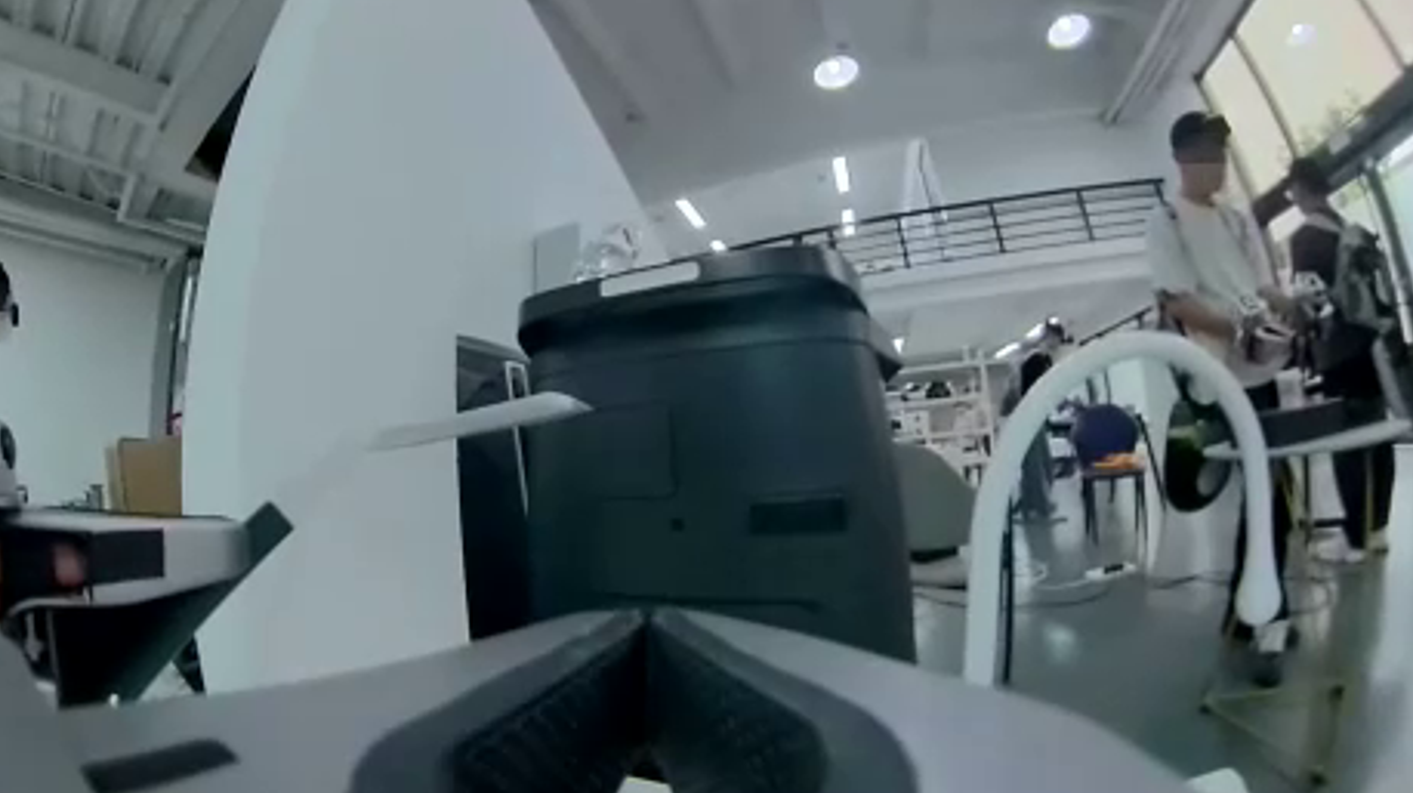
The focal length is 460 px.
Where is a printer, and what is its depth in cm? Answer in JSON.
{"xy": [714, 445], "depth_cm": 55.9}
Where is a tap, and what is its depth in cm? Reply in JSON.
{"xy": [1013, 442], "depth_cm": 18.6}
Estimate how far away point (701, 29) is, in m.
4.506
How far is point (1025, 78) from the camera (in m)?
4.269
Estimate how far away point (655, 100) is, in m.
5.444
